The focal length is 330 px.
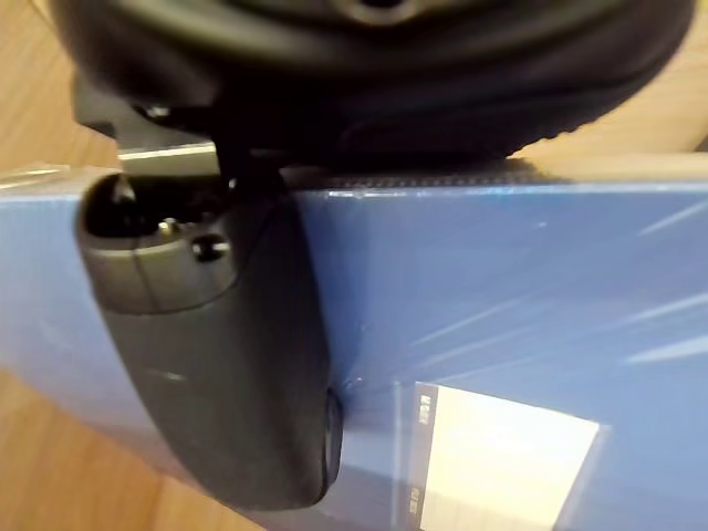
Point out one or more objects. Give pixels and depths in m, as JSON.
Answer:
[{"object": "white label", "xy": [503, 454], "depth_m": 0.099}]

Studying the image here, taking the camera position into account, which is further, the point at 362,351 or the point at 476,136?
the point at 362,351

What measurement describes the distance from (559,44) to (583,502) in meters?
0.129

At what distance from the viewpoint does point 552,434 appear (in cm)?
8.6

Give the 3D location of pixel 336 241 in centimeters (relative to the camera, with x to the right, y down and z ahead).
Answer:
(-0.5, -0.6, 6.7)

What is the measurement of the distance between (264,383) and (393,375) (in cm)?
3.6

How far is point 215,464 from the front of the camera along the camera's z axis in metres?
0.070

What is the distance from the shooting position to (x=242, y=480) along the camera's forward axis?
0.242 ft

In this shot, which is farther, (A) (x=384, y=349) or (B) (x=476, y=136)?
(A) (x=384, y=349)

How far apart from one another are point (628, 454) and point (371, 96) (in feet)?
0.337

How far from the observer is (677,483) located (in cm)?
8.7

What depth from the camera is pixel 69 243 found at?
95 mm

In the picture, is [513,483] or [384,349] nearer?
[384,349]

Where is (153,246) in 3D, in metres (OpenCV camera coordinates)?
(-0.029, -0.003, 0.047)

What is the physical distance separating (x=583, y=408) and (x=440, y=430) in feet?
0.121

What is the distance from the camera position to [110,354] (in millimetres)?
124

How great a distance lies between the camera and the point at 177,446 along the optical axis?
68 millimetres

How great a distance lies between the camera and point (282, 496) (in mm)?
78
